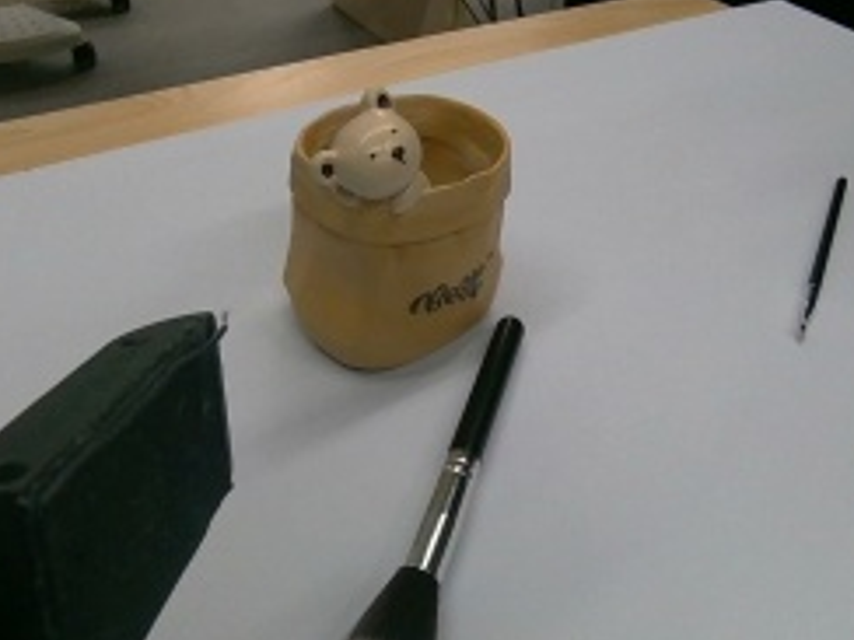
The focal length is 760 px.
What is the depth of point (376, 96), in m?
0.231
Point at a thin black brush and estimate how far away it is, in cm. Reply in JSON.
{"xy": [820, 257], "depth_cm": 36.7}
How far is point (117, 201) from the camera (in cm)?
35.9
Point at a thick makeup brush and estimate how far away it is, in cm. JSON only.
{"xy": [442, 512], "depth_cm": 23.5}
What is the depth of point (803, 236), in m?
0.385
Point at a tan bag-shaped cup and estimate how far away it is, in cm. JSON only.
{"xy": [400, 232], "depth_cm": 24.9}
